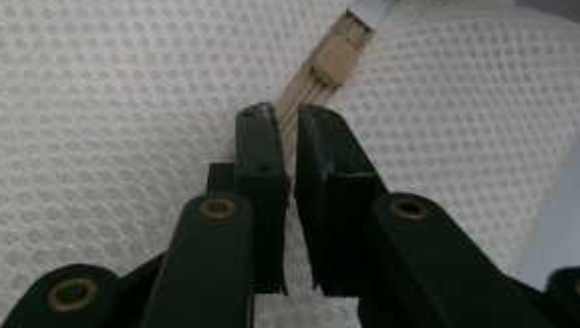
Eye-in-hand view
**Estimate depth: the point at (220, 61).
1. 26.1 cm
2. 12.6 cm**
2

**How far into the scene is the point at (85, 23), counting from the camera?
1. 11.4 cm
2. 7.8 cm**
1

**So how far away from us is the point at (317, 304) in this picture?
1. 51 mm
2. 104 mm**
2

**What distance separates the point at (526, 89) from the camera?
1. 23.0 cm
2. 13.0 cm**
2

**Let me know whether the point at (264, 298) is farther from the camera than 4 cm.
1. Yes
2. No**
1

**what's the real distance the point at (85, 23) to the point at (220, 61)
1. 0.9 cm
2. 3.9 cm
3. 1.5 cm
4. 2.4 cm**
2

